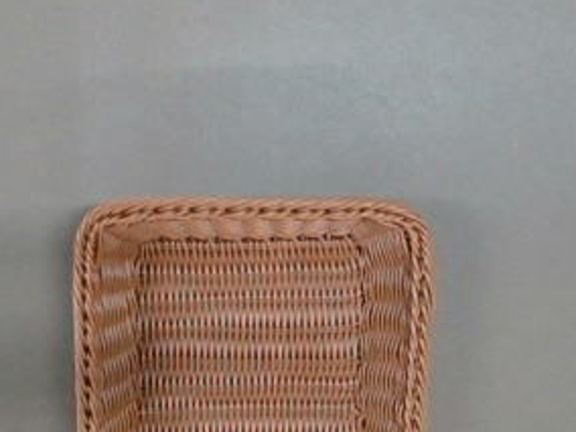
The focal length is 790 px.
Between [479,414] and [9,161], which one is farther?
[479,414]

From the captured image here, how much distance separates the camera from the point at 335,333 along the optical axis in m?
0.592

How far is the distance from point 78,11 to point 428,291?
315mm

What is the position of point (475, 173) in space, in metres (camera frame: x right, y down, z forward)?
(0.138, -0.031, 0.592)

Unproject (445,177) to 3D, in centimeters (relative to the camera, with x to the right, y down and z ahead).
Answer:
(11.6, -2.8, 59.0)

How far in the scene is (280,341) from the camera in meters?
0.590

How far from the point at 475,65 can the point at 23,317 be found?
383 millimetres

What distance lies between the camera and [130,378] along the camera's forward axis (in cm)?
57.4

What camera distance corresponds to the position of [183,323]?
1.913 feet

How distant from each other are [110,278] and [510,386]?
1.033ft

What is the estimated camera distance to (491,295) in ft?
1.973

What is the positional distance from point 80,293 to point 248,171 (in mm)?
151

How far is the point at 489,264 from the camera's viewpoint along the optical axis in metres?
0.599

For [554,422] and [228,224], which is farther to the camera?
[554,422]

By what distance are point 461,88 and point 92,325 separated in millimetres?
315

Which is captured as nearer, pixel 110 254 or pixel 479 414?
pixel 110 254

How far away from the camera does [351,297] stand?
1.936 ft

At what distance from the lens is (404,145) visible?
1.922 ft

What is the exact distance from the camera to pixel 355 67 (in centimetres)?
57.7

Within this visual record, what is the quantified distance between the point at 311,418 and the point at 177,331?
0.122 meters

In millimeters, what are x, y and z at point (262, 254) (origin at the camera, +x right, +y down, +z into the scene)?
(-19, 29, 583)
